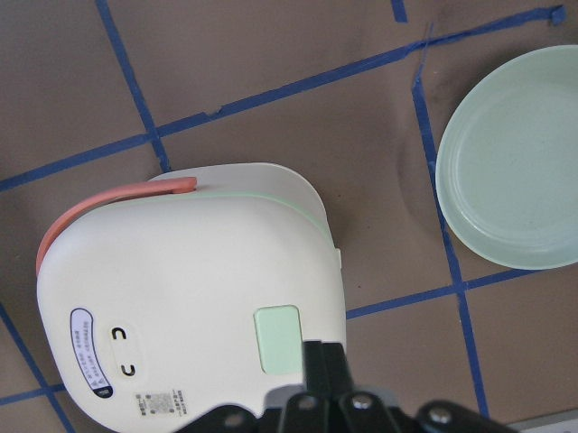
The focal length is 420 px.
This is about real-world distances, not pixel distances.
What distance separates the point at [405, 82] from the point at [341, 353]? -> Approx. 29.0 cm.
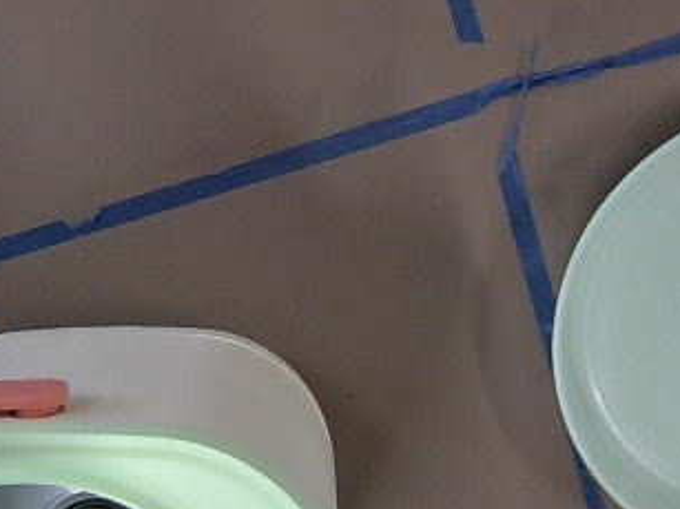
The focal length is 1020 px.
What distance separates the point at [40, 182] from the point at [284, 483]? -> Approx. 19.4 cm.
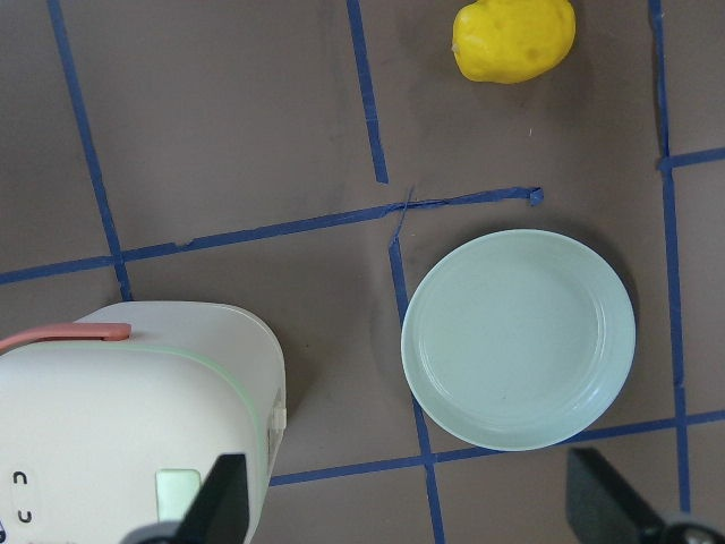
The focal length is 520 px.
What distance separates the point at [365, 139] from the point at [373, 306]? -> Approx. 14.5 cm.
